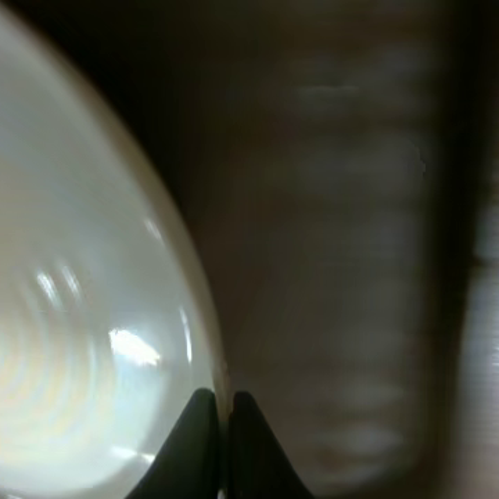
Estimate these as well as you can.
how far do the fingers have to go forward to get to the plate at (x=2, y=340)
(in m) A rough figure will do.
Answer:
Around 0.03 m
side-to-side offset of the plate from fingertips
(in m) A rough figure will do.
Answer:
0.06 m left
